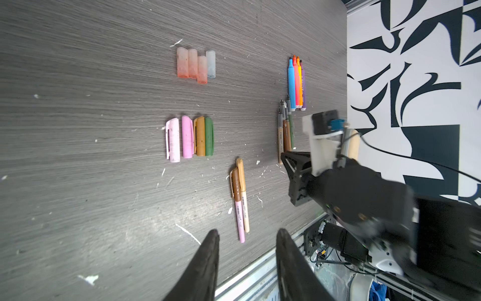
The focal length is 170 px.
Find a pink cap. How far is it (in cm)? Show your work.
Location: (188, 128)
Edge pixels: (187, 116), (188, 158)
Apparent size = √((188 - 187)² + (158 - 116)²) = 42 px
Real size ≈ 5.8 cm
Depth = focal length · real size / apparent size = 170 · 5.8 / 42 = 23.5 cm
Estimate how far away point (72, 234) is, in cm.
17.9
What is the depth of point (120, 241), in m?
0.206
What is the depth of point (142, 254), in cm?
22.2
